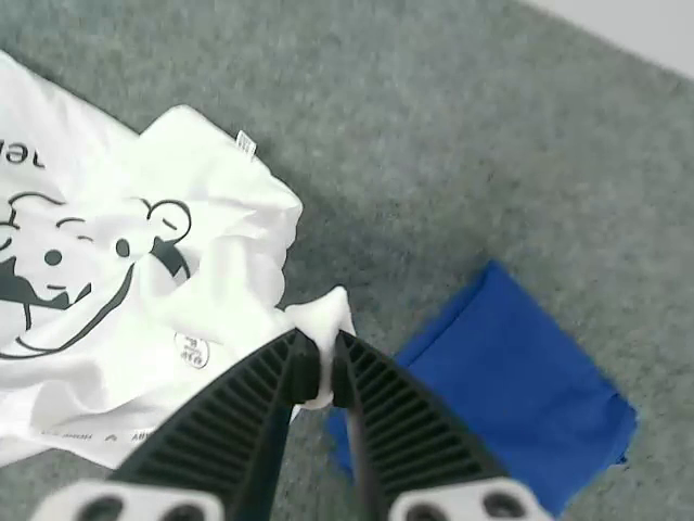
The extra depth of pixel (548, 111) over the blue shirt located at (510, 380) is 5.2 cm.
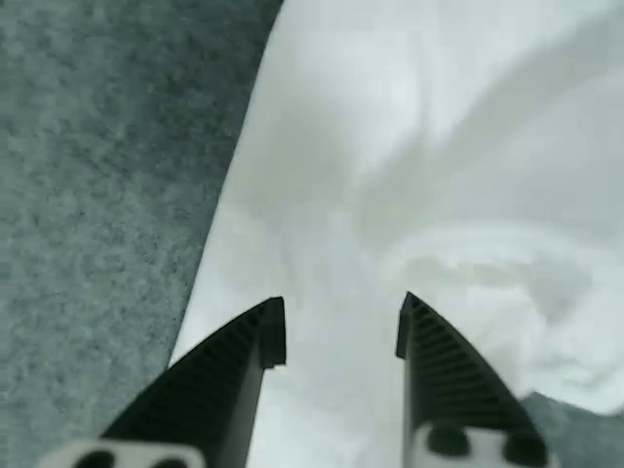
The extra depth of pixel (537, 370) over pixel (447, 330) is 7.9 cm.
